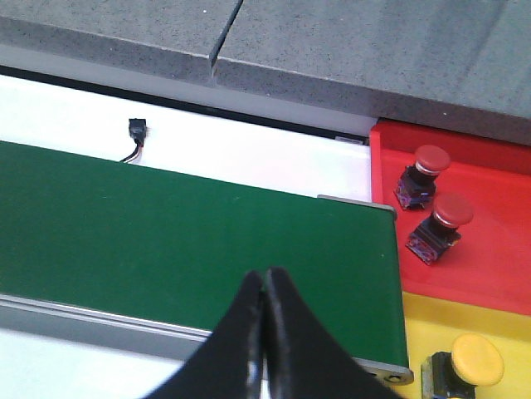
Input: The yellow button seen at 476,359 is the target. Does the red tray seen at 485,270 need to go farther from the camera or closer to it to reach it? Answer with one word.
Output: Closer.
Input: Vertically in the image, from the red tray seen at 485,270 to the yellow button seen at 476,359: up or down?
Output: Down.
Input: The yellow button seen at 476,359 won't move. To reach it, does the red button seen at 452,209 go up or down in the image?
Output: Down.
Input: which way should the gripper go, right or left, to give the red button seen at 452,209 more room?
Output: Left.
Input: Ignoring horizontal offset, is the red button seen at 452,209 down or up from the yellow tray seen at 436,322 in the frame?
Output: Up.
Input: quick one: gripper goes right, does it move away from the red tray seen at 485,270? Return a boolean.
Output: False
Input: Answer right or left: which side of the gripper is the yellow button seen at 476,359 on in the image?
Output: Right.
